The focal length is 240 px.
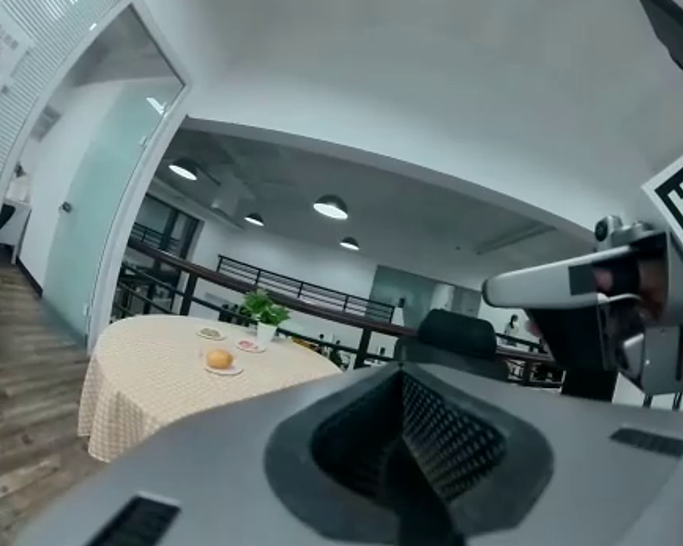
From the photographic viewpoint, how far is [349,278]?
25.202 ft

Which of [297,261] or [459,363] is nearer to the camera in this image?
[459,363]

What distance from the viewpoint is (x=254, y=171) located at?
598.8 cm

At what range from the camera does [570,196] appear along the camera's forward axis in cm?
139.2

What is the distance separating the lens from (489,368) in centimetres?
86.5

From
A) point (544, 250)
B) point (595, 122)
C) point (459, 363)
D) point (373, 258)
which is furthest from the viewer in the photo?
point (373, 258)

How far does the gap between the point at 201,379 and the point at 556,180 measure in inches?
102.80

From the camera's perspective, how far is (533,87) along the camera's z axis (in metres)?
1.395

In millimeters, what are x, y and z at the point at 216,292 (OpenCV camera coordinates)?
(-4121, 692, 7770)

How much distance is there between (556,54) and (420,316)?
23.769 ft

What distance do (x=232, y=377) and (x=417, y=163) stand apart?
169.3 cm

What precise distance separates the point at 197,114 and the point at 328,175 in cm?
364.4

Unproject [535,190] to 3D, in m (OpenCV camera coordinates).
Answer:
(1.555, -0.660, 1.444)

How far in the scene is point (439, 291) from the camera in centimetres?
730.5

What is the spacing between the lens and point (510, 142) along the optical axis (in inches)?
58.23

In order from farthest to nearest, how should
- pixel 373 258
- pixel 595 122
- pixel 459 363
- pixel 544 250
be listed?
pixel 373 258 > pixel 544 250 > pixel 595 122 > pixel 459 363

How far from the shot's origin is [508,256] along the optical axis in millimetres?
6350

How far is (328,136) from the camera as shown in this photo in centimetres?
168.1

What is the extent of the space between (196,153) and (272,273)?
164.82 inches

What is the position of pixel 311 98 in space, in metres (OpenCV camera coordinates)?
(-0.316, -1.459, 1.738)

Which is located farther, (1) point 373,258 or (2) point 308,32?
(1) point 373,258

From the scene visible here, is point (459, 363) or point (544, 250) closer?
point (459, 363)

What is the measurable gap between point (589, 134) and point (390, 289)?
6.564 m
